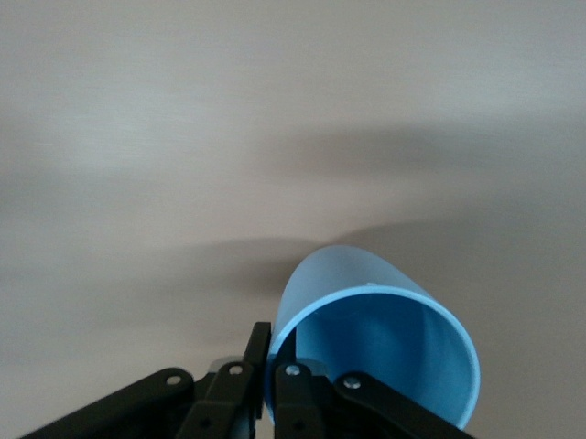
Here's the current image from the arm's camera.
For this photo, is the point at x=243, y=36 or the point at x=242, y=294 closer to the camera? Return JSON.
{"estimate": "point at x=243, y=36"}
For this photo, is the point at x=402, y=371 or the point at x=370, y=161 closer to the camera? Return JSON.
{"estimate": "point at x=402, y=371"}
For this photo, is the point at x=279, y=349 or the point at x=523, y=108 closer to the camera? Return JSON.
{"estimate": "point at x=279, y=349"}
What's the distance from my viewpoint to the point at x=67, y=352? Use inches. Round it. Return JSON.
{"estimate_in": 11}
